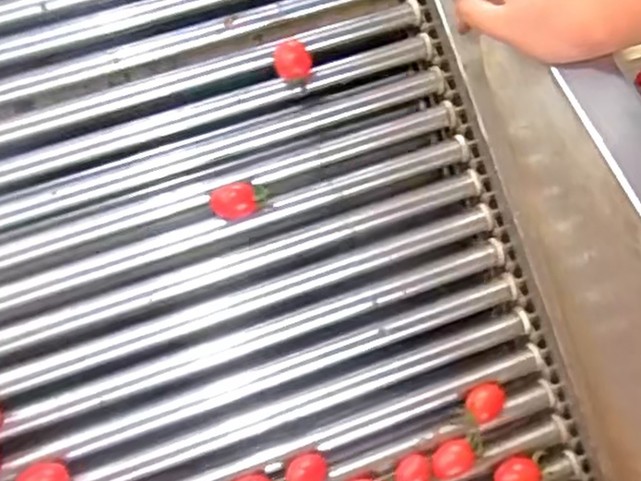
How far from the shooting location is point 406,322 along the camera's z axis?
22.88 inches

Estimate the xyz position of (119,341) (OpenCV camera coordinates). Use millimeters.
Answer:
(-158, 78, 559)

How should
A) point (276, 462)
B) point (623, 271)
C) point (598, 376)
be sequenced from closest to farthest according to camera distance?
point (623, 271) < point (598, 376) < point (276, 462)

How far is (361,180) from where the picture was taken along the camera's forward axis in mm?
577

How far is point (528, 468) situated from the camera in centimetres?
56.3

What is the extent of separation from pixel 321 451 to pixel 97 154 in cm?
29.8

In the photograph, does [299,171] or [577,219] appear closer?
[577,219]

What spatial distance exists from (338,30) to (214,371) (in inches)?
11.78

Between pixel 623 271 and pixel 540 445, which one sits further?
pixel 540 445

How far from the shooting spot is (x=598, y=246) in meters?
0.449

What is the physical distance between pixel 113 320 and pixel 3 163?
0.151 meters

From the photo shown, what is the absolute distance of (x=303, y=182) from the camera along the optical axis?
577 mm

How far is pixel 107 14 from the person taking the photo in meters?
0.556

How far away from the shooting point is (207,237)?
1.857ft

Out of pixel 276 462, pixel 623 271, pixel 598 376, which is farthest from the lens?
pixel 276 462

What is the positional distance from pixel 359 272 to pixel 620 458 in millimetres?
239

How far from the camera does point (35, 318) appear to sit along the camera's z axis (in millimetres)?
549

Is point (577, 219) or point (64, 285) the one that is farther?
point (64, 285)

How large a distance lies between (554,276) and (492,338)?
8.1cm

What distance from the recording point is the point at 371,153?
1.914ft

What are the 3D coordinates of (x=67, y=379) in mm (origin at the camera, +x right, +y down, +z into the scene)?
(-195, 107, 552)

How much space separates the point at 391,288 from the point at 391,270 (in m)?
0.014

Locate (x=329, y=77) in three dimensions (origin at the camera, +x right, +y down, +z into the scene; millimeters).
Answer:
(8, -138, 576)
